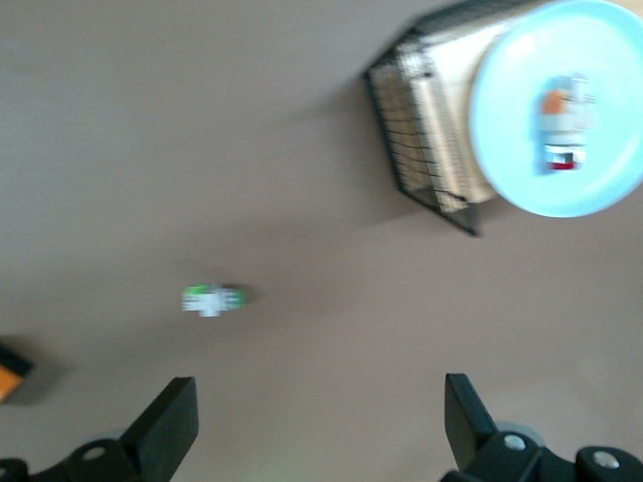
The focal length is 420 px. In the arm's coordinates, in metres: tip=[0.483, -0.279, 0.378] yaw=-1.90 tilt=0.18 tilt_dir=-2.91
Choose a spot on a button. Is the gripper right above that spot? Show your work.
Button: pixel (564, 125)
Where the gripper would land: (311, 203)
Offset right in the picture: about 0.211 m
Offset up in the picture: about 0.093 m
Picture right, in the arm's axes = (cos(yaw), sin(yaw)) = (cos(-1.90), sin(-1.90)) = (-0.323, -0.946)
Picture up, in the arm's axes = (-sin(yaw), cos(yaw)) = (0.946, -0.323)
Move = offset right * picture right + offset up * picture up = 0.211 * (-0.323, -0.946) + 0.093 * (0.946, -0.323) = (0.020, -0.230) m
Goal = tip + move = (0.483, -0.279) + (0.020, -0.230) = (0.503, -0.509) m
Length of the move = sqrt(0.020^2 + (-0.230)^2) = 0.231 m
Lined up (within 0.02 m)? 0.231 >= 0.02, so no
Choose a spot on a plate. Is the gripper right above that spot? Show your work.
Plate: pixel (511, 125)
Where the gripper would land: (311, 203)
Offset right in the picture: about 0.178 m
Offset up in the picture: about 0.094 m
Picture right, in the arm's axes = (cos(yaw), sin(yaw)) = (cos(-1.90), sin(-1.90)) = (-0.323, -0.946)
Picture up, in the arm's axes = (-sin(yaw), cos(yaw)) = (0.946, -0.323)
Move = offset right * picture right + offset up * picture up = 0.178 * (-0.323, -0.946) + 0.094 * (0.946, -0.323) = (0.031, -0.199) m
Goal = tip + move = (0.483, -0.279) + (0.031, -0.199) = (0.514, -0.478) m
Length of the move = sqrt(0.031^2 + (-0.199)^2) = 0.201 m
Lined up (within 0.02 m)? 0.201 >= 0.02, so no
